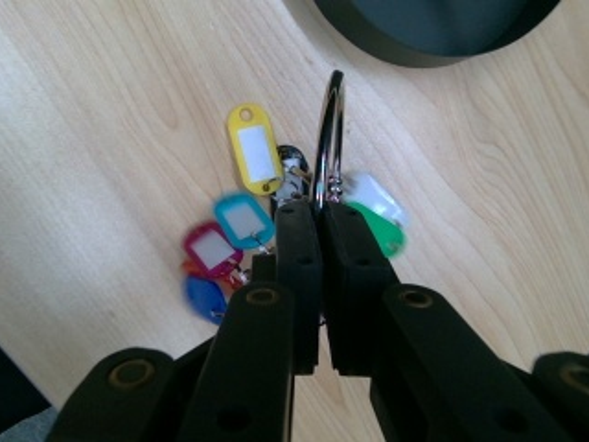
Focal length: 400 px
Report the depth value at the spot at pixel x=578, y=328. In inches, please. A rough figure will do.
11 in
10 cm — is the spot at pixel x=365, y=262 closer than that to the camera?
yes
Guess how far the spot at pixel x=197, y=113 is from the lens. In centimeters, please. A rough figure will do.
20 cm
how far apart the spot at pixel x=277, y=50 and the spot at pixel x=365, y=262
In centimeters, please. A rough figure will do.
16 cm
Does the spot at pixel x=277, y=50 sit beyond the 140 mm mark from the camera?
yes
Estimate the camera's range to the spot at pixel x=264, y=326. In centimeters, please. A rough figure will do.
7 cm
